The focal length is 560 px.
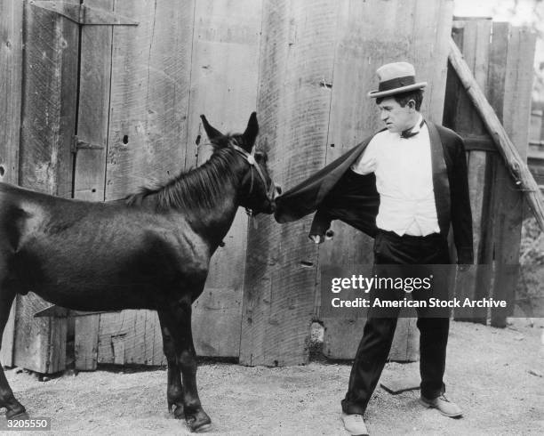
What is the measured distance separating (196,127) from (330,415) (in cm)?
219

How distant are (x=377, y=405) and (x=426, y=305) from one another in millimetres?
835

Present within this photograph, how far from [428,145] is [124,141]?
2.12 meters

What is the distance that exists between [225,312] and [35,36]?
2376 mm

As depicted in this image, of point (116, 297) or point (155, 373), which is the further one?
point (155, 373)

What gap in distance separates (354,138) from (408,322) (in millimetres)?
1518

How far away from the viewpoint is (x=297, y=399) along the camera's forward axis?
12.7 feet

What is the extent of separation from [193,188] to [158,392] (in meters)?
1.51

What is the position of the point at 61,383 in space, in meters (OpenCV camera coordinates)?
(-1.51, 1.18, 4.04)

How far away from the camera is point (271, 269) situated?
4.29m

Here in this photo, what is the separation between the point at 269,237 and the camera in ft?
14.0

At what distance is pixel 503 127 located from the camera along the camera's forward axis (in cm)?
495

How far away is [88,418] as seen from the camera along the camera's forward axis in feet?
11.4

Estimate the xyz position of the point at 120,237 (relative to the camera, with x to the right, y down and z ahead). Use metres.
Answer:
(-0.85, 0.11, 3.17)

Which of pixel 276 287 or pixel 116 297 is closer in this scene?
pixel 116 297

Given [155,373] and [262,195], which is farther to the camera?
[155,373]

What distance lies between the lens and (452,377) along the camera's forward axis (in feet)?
14.3

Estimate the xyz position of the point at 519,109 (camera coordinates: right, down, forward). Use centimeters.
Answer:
(217, -96, 494)

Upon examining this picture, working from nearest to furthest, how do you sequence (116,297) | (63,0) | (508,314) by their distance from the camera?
(116,297) < (63,0) < (508,314)

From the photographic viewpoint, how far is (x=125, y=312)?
13.8ft

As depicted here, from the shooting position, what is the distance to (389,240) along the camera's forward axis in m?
3.42

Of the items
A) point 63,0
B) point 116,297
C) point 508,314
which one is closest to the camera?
point 116,297

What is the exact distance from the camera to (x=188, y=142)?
13.5 feet
